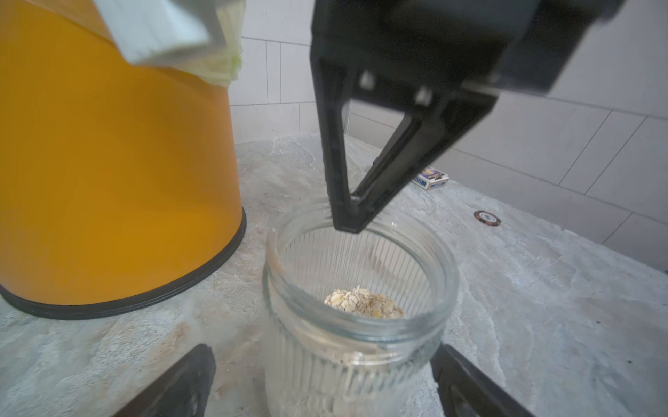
The side-to-side move that centers the gripper on the orange bin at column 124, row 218 is 6 inches to the left.
In the wrist camera image, pointing straight at the orange bin requires the gripper to move up.
